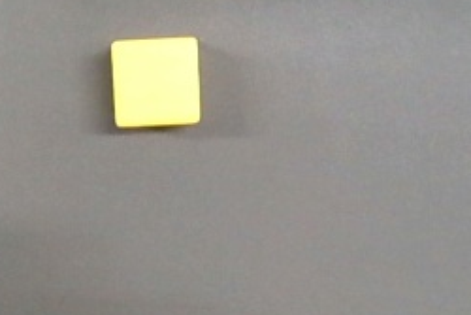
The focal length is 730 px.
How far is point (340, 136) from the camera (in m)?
0.480
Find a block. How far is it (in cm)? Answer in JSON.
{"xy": [157, 83], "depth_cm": 42.5}
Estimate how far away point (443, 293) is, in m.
0.503
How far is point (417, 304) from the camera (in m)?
0.505
